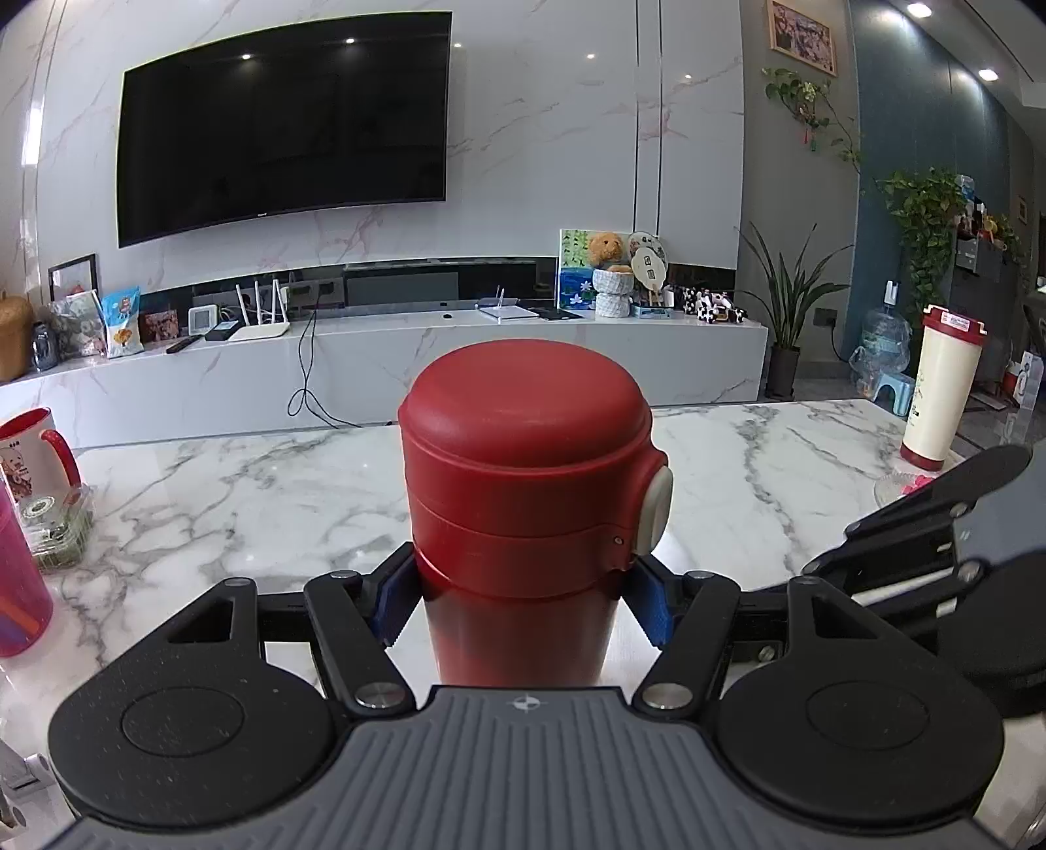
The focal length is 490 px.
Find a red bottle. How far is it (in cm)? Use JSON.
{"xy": [523, 497], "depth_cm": 9.3}
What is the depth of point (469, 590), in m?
0.11
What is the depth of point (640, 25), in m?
1.34
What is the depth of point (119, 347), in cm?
126.7
